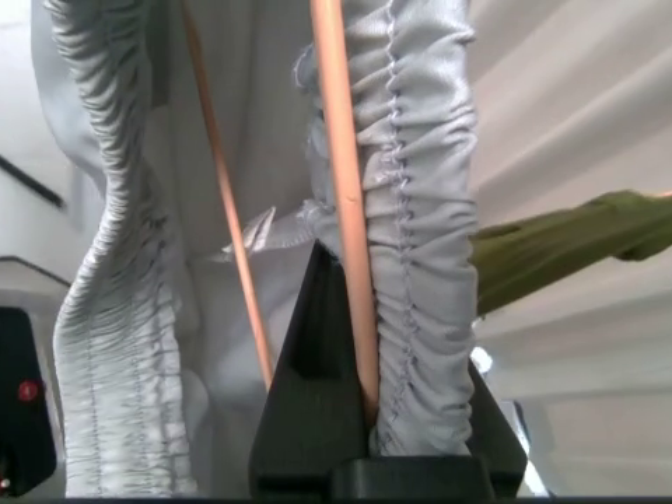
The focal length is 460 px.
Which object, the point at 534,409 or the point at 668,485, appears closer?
the point at 668,485

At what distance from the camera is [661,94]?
3.261ft

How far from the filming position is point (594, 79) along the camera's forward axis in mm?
1112

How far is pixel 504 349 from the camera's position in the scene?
4.609 ft

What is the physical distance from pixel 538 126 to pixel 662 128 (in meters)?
0.293

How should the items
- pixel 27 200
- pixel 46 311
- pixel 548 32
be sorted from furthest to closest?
pixel 548 32, pixel 27 200, pixel 46 311

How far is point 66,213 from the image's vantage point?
3.300 feet

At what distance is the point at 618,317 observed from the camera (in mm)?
1130

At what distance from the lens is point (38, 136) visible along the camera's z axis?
3.341 ft

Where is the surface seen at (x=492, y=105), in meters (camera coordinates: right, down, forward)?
(0.459, -0.433, 1.369)

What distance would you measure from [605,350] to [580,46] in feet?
2.459

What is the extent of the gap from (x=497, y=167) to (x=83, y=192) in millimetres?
1123

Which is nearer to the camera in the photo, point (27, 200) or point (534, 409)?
point (27, 200)

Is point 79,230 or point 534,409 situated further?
point 534,409

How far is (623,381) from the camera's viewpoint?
111.5cm

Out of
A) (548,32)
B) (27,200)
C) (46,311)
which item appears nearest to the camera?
(46,311)

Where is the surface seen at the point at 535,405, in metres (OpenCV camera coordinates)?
(0.583, 0.450, 1.357)

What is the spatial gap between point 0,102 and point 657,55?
1.459 metres

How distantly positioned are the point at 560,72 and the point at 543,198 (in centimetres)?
32.8

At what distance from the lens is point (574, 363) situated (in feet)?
4.025

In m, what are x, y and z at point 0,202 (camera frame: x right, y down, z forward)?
(-0.727, -0.108, 0.957)

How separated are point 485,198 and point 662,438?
2.433 feet

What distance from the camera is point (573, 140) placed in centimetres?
116.8
